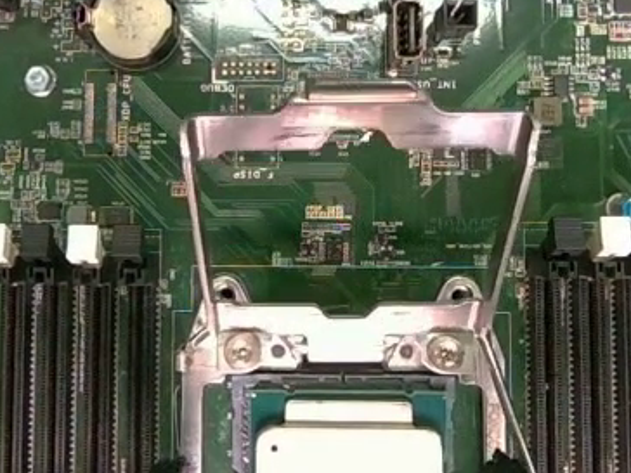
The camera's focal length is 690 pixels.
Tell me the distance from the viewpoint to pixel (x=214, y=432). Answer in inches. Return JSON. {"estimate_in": 6.4}
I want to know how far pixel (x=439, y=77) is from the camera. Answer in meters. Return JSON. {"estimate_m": 0.166}
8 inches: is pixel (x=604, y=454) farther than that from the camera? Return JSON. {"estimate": false}
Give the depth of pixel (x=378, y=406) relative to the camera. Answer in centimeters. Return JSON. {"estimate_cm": 15.9}
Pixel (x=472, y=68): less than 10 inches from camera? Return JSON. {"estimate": true}
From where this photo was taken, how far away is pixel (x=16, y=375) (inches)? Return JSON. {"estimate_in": 6.3}
